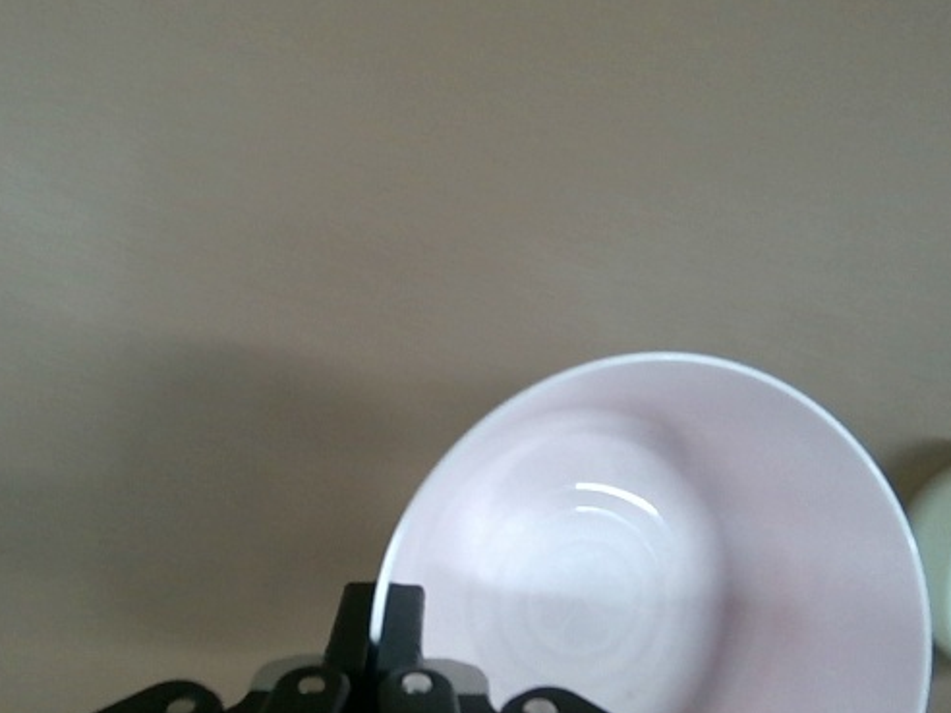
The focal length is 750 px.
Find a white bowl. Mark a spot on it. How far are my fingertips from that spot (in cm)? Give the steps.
Where the fingertips would meet: pixel (382, 658), depth ≈ 16.4 cm
White bowl: pixel (662, 540), depth ≈ 17.5 cm
Ahead = object depth - fingertip depth = 17.5 - 16.4 = 1.1 cm
Right of the fingertips ≈ 6.5 cm
Down from the fingertips ≈ -2.4 cm
Distance = √(ahead² + right² + down²) = √(1.1² + 6.5² + (-2.4)²) = 7.0 cm
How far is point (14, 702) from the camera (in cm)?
29.3
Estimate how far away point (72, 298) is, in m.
0.286
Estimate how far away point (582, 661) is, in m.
0.175
